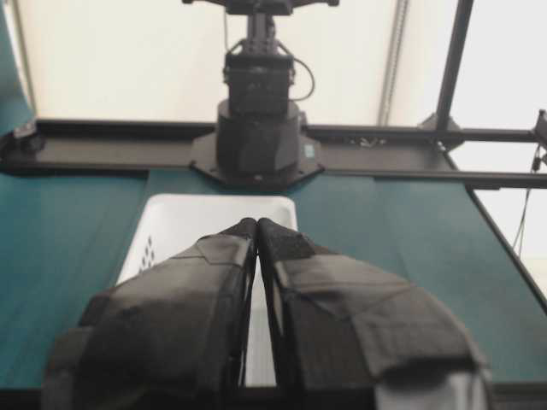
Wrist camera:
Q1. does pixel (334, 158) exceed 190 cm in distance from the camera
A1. no

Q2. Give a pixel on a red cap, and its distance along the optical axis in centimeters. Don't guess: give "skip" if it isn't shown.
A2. skip

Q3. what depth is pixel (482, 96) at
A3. about 137.2 cm

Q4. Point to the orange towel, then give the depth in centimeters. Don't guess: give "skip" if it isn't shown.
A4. skip

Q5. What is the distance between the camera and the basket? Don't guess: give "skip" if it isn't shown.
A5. about 52.5 cm

